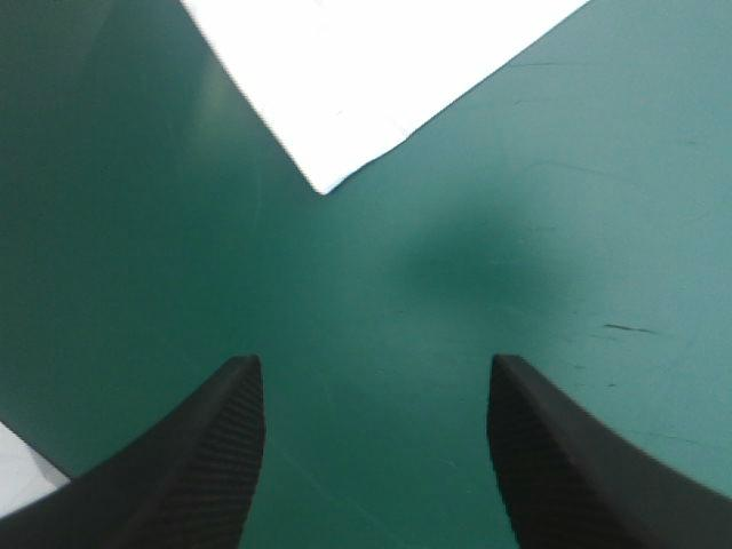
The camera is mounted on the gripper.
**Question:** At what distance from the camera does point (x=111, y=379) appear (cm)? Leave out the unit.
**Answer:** 29.0

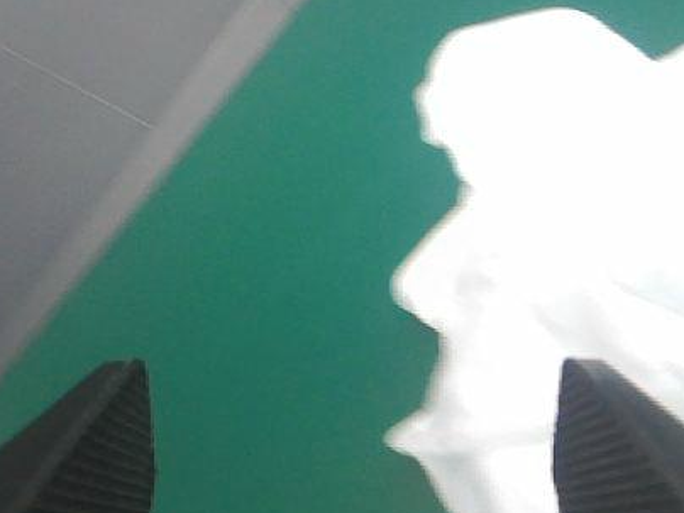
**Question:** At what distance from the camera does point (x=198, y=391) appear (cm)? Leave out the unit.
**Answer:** 45.7

